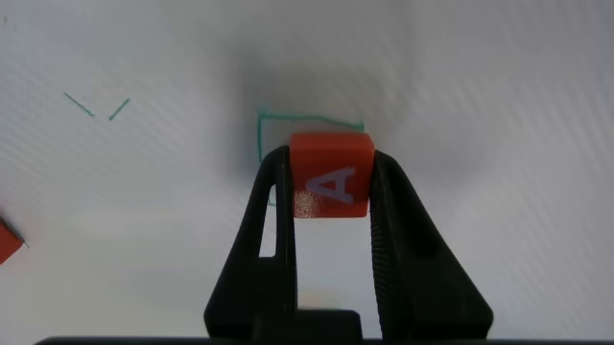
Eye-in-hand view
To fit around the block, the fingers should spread 3 centimetres.
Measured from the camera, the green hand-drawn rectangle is 12 centimetres away.
